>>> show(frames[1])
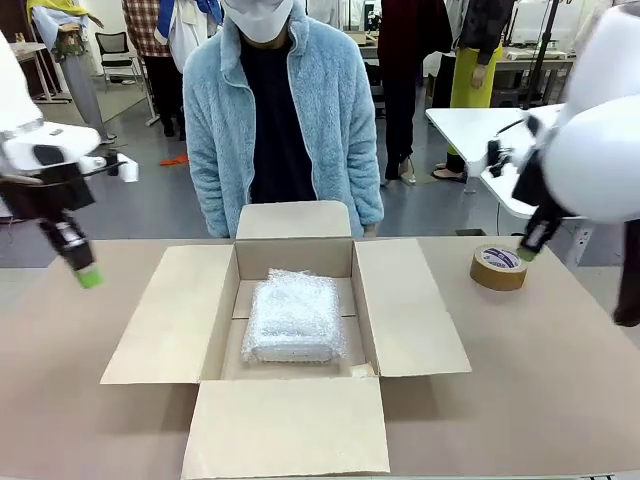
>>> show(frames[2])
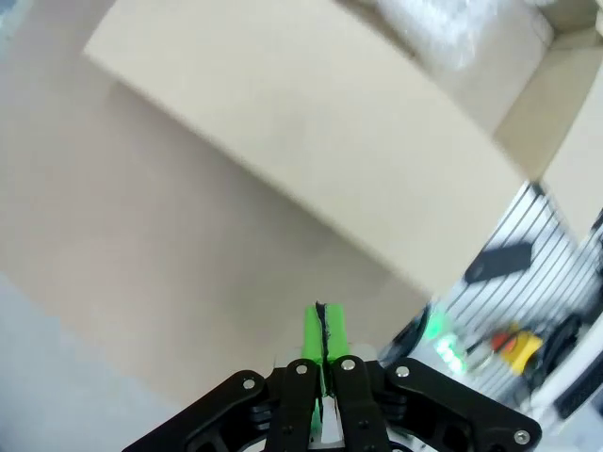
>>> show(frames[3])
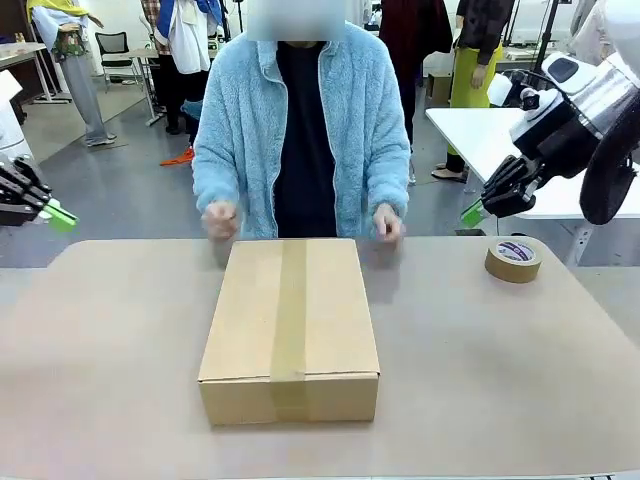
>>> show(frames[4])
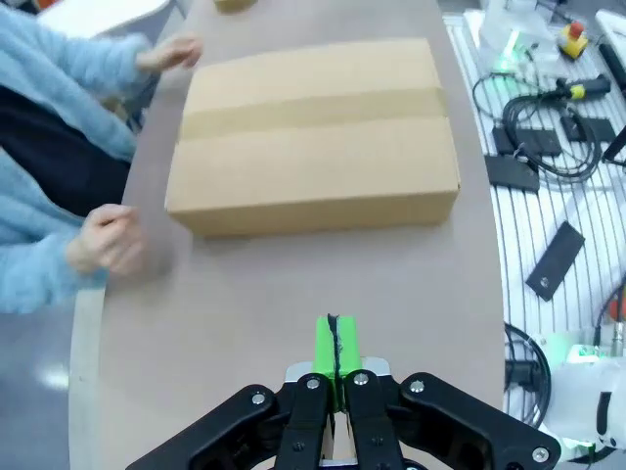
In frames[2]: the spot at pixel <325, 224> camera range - 34.3 cm
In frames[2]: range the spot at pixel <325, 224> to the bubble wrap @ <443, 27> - 22.6 cm
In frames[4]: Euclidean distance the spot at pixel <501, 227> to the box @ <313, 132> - 38.7 cm
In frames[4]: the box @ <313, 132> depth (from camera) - 40.6 cm
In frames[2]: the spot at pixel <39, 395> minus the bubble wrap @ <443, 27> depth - 18.2 cm
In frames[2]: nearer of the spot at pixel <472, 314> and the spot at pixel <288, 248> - the spot at pixel <288, 248>
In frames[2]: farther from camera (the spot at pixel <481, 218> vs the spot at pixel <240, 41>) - the spot at pixel <481, 218>
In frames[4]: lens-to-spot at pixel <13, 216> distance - 38.7 cm
